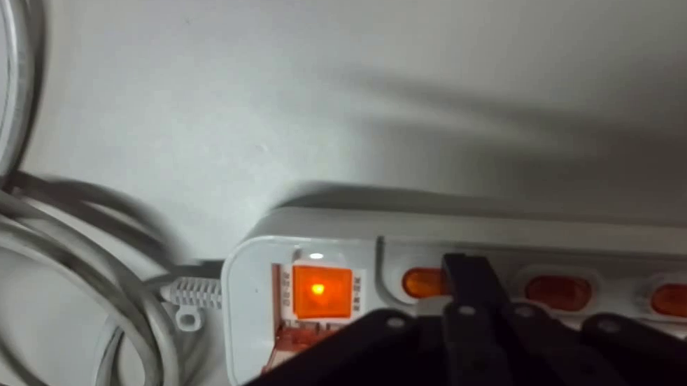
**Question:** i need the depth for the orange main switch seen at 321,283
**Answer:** 17.8 cm

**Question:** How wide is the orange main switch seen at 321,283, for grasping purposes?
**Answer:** 2.0 cm

